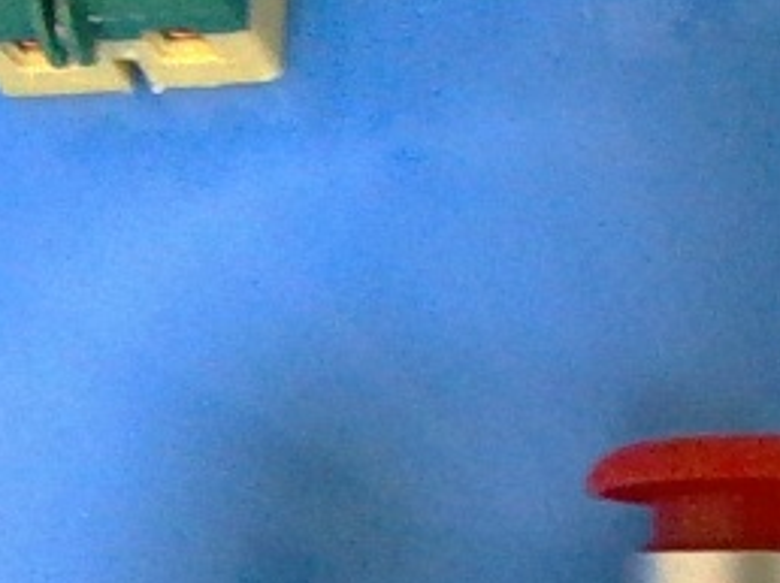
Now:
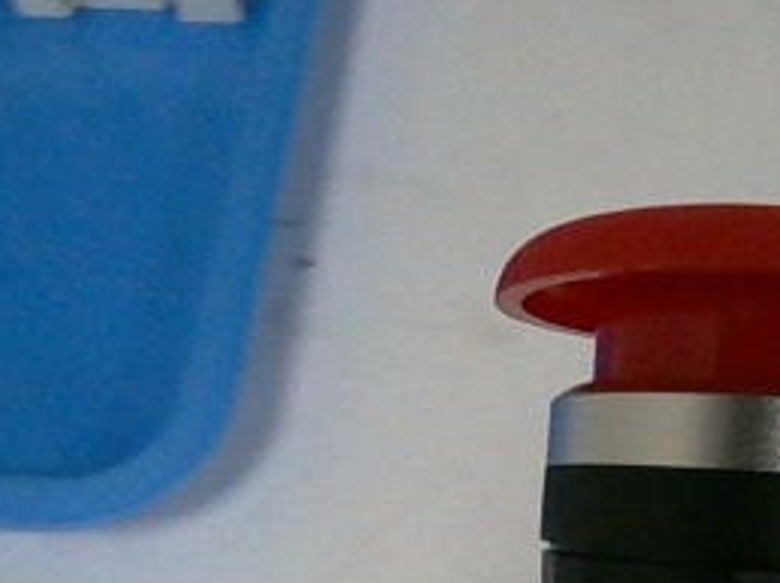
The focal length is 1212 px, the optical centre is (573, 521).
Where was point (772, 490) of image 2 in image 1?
moved
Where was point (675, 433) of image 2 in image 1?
moved
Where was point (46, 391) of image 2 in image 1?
out of view
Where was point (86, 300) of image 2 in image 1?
out of view
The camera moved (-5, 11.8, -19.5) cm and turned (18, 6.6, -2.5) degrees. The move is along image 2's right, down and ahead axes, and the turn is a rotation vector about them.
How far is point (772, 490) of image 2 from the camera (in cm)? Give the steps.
Match in image 1: it moved, so can't triangulate
Estimated depth ≈ 7.9 cm
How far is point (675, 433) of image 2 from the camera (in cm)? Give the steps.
Match in image 1: it moved, so can't triangulate
Estimated depth ≈ 8.1 cm
